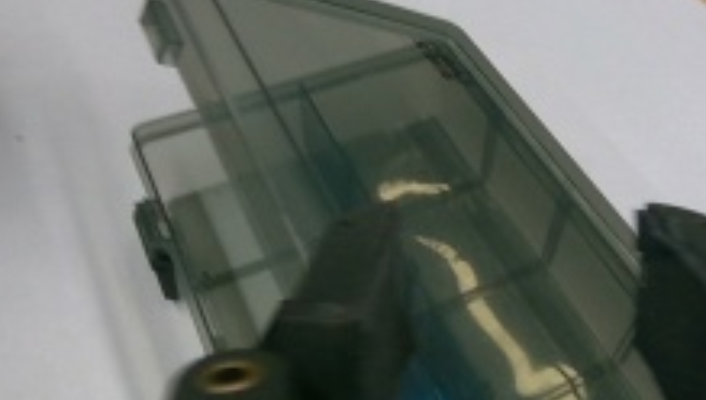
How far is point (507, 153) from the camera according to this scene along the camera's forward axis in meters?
0.272

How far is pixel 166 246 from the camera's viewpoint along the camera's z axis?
24.5cm

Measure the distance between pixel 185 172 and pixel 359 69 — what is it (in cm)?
8.7

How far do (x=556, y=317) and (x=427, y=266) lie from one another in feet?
0.177

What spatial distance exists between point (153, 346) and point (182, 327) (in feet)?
0.038

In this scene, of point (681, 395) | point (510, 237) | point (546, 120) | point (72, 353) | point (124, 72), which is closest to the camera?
point (681, 395)

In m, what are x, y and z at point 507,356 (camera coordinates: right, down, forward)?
(0.056, 0.057, 0.248)

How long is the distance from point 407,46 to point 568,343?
13.7 centimetres

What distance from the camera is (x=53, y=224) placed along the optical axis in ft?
0.962

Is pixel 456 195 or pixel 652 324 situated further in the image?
pixel 456 195

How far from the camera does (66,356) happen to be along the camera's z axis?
25.7cm

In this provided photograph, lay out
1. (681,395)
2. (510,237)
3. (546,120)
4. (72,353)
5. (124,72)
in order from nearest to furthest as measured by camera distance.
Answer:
(681,395) → (72,353) → (510,237) → (546,120) → (124,72)

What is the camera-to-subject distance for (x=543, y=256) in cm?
27.0

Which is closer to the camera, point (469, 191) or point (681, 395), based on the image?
point (681, 395)

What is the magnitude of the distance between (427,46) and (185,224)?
12.2 centimetres

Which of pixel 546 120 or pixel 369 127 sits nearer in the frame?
pixel 369 127

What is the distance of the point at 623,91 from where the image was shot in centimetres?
33.8

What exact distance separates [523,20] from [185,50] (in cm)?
21.4

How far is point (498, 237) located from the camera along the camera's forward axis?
0.923 ft

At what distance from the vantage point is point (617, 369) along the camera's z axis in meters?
0.242

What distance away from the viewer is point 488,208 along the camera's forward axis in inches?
11.44

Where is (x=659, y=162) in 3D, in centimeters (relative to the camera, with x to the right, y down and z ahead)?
(14.2, -1.7, 30.7)

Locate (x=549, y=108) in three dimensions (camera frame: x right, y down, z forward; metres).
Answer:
(0.096, -0.045, 0.331)
